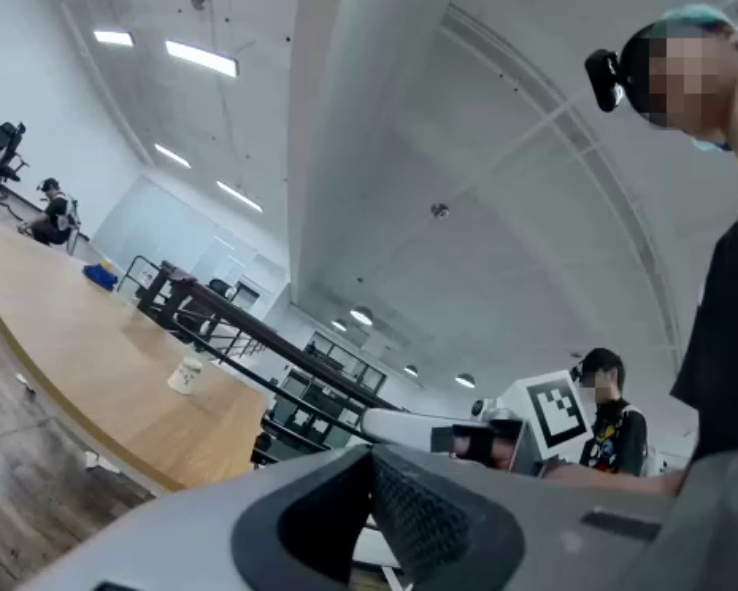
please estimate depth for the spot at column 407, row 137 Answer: 8.7 ft.
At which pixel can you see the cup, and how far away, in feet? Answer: column 186, row 377, 1.7 ft
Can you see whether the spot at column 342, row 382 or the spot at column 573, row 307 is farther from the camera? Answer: The spot at column 573, row 307.
